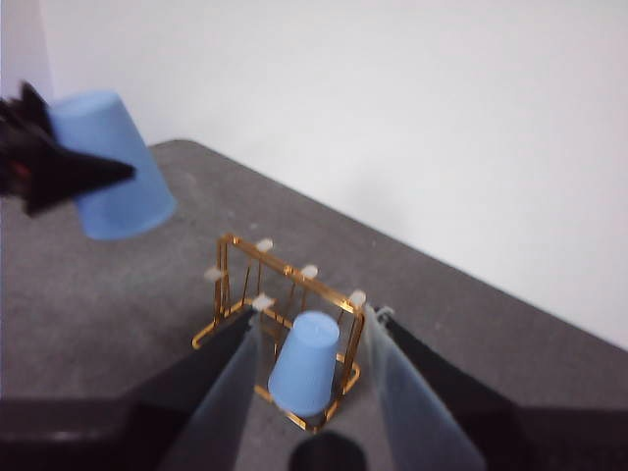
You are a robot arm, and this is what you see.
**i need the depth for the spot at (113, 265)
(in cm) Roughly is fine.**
75 cm

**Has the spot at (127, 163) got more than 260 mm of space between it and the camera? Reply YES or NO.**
YES

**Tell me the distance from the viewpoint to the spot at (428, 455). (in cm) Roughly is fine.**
9 cm

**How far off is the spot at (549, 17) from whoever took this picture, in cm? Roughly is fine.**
65 cm

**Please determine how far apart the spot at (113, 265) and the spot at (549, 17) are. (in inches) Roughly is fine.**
31 in

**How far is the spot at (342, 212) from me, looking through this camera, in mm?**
1019 mm

